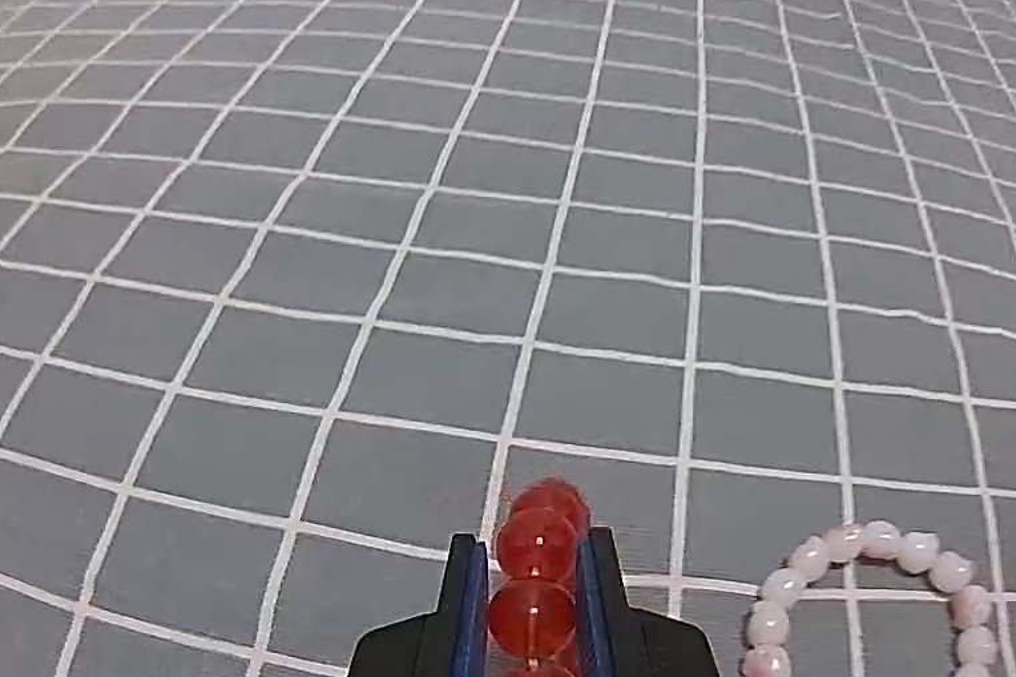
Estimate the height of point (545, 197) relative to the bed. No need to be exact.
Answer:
Its height is 0 cm.
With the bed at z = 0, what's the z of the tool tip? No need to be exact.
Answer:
The drop is 7 cm.
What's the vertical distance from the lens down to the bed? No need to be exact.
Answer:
It's 19 cm up.
